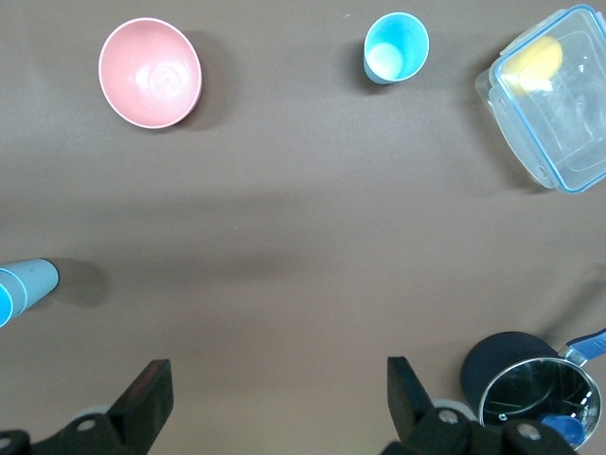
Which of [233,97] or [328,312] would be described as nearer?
[233,97]

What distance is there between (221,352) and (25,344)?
1.103ft

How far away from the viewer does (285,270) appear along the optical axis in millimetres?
575

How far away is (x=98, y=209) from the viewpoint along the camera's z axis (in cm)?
56.5

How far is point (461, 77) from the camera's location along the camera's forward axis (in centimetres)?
51.0

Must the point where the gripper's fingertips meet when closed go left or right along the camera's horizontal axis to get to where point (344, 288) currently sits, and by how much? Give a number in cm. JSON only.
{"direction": "right", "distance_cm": 7.2}

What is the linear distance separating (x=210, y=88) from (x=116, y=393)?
21.05 inches

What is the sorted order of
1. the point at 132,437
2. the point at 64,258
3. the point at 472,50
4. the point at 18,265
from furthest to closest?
the point at 64,258
the point at 18,265
the point at 472,50
the point at 132,437

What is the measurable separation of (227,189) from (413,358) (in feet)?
1.328

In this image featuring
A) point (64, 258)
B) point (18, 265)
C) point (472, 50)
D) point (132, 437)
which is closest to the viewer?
point (132, 437)

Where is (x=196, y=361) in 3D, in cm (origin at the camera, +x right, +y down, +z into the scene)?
(-18.3, 22.3, 61.4)

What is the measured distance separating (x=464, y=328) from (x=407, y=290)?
11.5cm

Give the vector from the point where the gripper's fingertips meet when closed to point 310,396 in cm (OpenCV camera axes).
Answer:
(1.9, 22.5, 45.7)

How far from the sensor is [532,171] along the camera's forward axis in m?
0.482

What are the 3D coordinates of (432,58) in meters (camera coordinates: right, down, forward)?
(0.177, -0.237, 0.506)

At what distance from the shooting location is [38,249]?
581mm

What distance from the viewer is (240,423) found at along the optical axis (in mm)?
636

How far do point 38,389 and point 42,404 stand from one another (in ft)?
0.098

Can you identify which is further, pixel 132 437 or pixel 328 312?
pixel 328 312

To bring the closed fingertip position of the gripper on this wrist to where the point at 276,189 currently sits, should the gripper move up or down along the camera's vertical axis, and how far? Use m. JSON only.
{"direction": "up", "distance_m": 0.119}

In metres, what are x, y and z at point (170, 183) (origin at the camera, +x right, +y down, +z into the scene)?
(-0.203, -0.069, 0.553)

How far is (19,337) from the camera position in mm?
614

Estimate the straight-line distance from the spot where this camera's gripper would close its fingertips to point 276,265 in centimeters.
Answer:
41.2

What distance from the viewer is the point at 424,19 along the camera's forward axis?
49.6 centimetres

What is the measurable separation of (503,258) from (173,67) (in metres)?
0.561

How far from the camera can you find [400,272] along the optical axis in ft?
1.871
